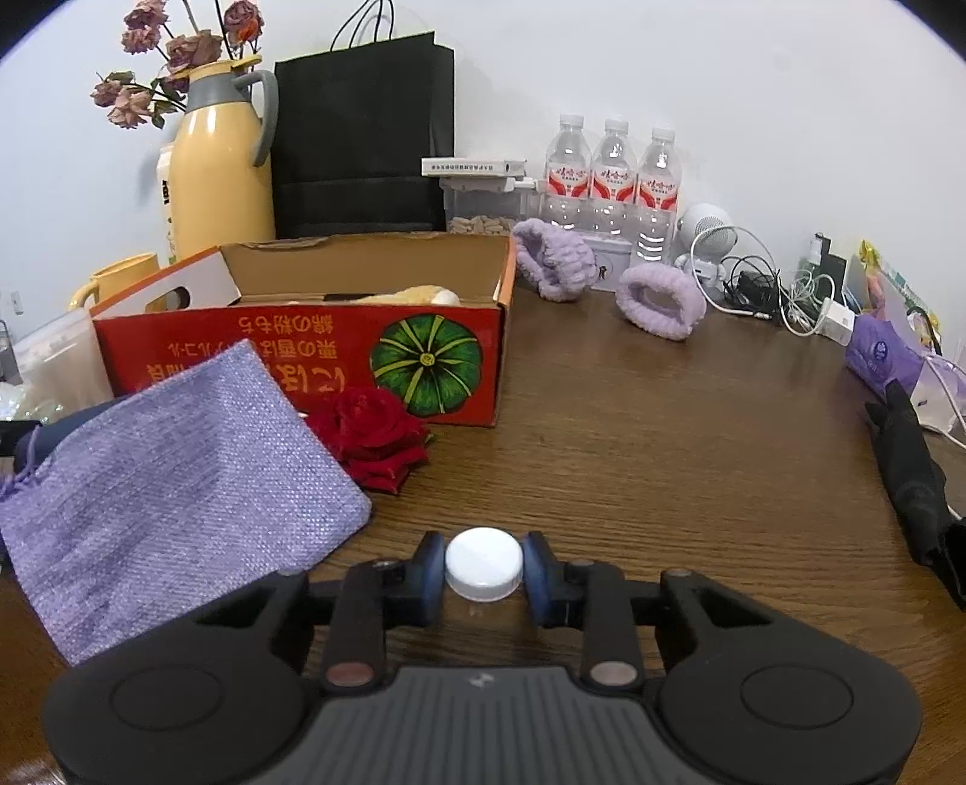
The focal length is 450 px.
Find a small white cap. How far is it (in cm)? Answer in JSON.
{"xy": [484, 557], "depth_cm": 12.0}
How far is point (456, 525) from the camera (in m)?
0.190
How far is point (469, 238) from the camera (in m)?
0.395
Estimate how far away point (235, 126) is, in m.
0.371
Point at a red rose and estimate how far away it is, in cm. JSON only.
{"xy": [374, 429], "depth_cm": 19.7}
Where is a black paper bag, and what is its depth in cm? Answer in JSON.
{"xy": [362, 134], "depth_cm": 46.7}
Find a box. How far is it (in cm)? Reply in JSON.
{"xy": [290, 344], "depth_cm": 22.5}
